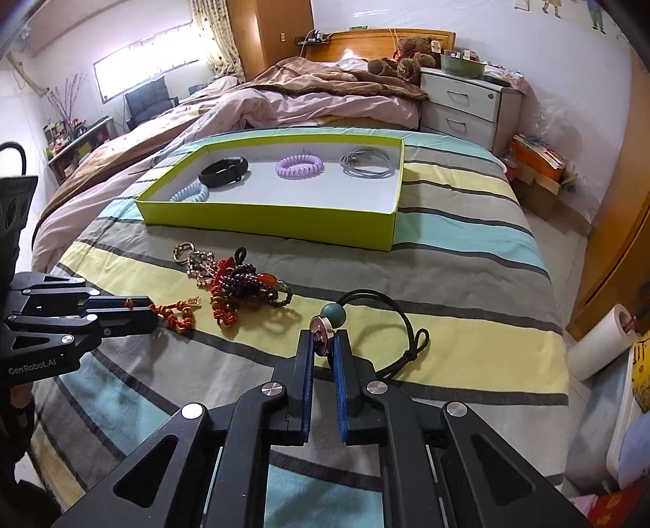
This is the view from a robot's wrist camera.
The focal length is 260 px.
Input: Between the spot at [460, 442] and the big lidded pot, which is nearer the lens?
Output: No big lidded pot in view.
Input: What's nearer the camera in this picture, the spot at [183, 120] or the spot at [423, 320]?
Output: The spot at [423, 320].
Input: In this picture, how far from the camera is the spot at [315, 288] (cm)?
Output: ~16.8 centimeters.
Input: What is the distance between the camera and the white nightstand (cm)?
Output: ~81.0 centimeters.
